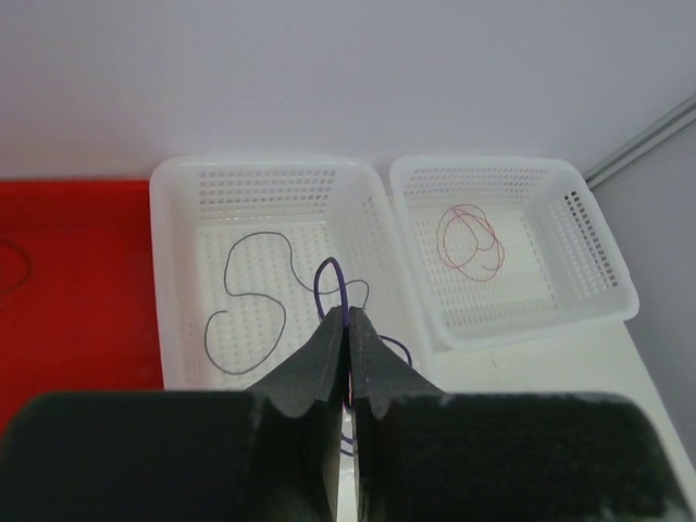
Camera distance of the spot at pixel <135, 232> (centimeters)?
52 centimeters
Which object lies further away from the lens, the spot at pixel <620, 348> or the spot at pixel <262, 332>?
the spot at pixel <620, 348>
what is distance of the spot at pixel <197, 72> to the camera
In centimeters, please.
37 centimeters
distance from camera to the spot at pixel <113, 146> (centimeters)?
43 centimeters
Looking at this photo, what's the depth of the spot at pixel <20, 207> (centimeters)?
45 centimeters
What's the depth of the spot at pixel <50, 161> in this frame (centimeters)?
43 centimeters
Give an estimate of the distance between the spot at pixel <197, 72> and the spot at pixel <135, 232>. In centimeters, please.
23 centimeters
